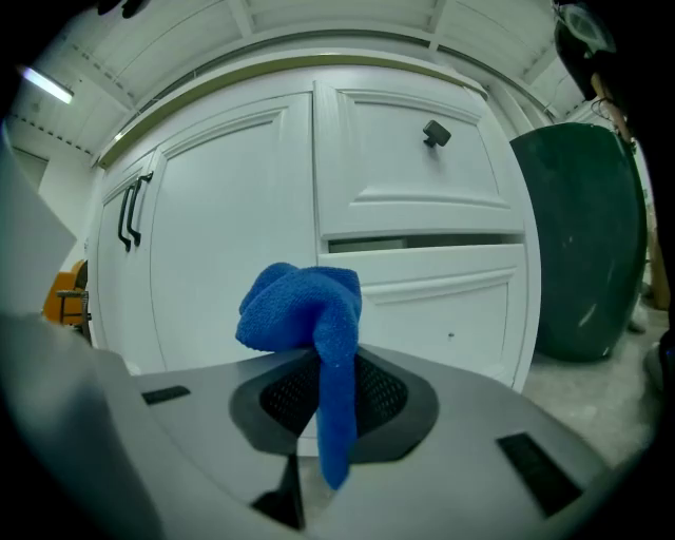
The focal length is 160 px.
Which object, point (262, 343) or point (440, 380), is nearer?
point (440, 380)

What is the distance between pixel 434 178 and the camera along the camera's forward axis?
0.151 m

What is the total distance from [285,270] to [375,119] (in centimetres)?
20.2

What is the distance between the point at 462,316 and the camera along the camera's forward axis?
0.494ft

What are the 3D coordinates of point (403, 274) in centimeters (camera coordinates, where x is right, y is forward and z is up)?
(6.5, 14.9, -0.9)

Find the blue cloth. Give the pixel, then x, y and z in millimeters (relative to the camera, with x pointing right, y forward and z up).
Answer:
(304, 307), at (-18, 85, -23)

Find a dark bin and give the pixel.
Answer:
(585, 244)

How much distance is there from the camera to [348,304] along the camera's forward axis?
0.092 meters

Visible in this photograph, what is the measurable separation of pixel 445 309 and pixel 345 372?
0.434 feet

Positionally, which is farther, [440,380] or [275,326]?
[275,326]

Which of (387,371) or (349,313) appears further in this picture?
(349,313)

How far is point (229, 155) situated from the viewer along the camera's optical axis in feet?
0.494

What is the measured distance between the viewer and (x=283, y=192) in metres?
0.150

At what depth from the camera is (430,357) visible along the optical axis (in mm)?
148

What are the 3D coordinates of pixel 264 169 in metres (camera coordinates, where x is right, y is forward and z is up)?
(-0.080, 0.151, 0.107)

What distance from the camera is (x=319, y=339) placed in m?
0.086

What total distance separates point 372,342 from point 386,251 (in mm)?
91

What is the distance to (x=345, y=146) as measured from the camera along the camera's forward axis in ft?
0.487

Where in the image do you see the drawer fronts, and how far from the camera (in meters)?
[422,191], 0.150 meters

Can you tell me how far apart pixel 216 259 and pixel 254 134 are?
0.160 metres
